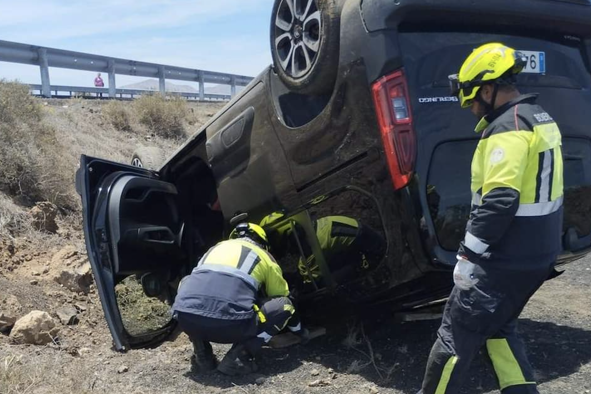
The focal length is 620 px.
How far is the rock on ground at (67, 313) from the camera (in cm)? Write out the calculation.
Edge pixels: (55, 313), (78, 313)
Physical size ≈ 17.2 cm
Size in the image = 78 - 55 = 23 px
Depth = focal length · physical size / size in the image = 620 · 17.2 / 23 = 463.7 cm
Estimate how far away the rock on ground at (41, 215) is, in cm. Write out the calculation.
Edge pixels: (44, 201), (44, 231)
Physical size ≈ 30.3 cm
Size in the image = 231 - 201 = 30 px
Depth = focal length · physical size / size in the image = 620 · 30.3 / 30 = 626.2 cm
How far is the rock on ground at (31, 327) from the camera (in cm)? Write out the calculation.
Edge pixels: (10, 330), (59, 330)
Physical size ≈ 32.4 cm
Size in the image = 59 - 10 = 49 px
Depth = focal length · physical size / size in the image = 620 · 32.4 / 49 = 410.0 cm
